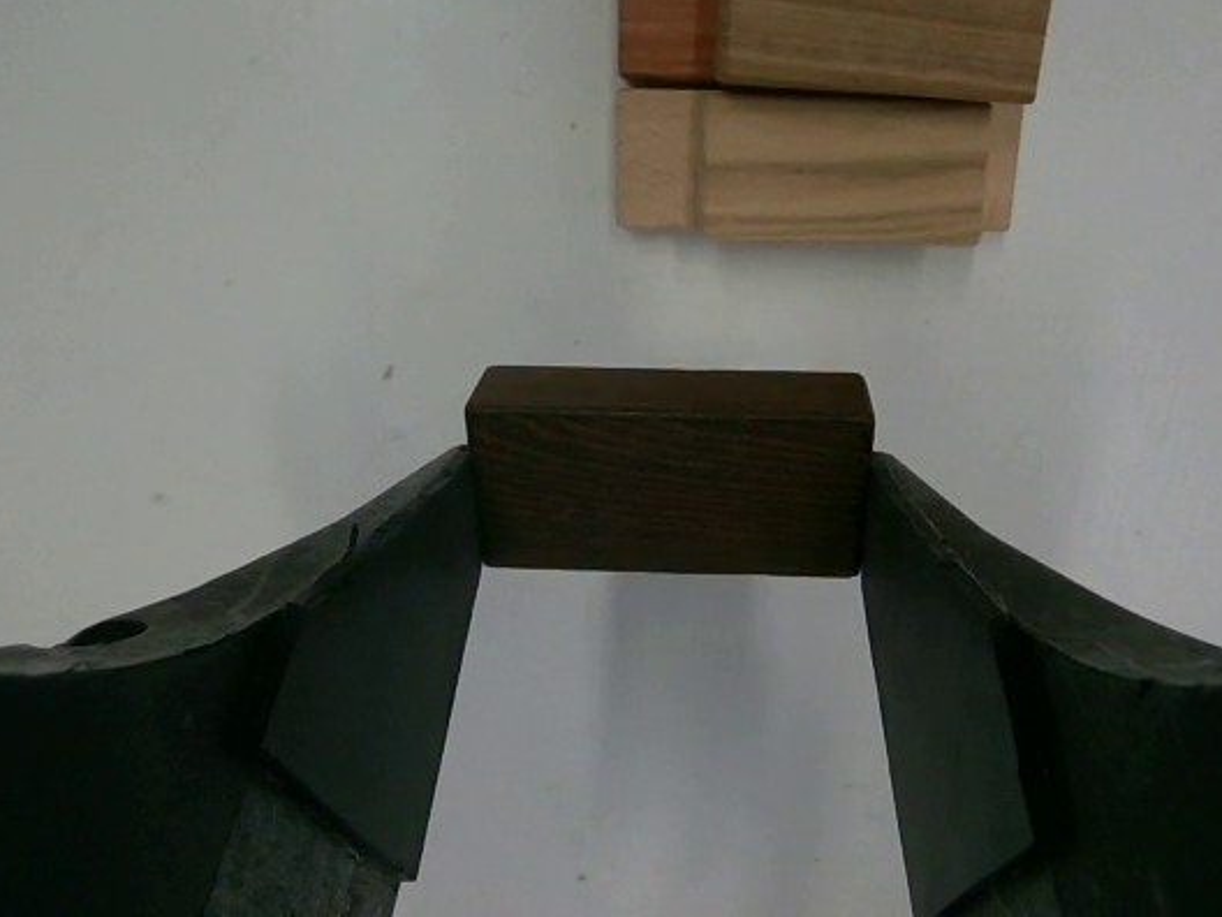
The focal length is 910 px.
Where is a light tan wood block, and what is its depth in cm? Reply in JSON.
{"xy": [836, 1], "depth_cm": 16.2}
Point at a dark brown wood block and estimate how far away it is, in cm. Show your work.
Pixel: (663, 471)
Edge pixels: (476, 468), (865, 475)
Size in pixels = √((865 − 476)² + (475 − 468)²) = 389 px
True size ≈ 5.8 cm
Depth = focal length × true size / size in pixels = 910 × 5.8 / 389 = 13.6 cm
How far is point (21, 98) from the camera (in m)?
0.199
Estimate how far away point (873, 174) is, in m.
0.185
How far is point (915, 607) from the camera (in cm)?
10.5
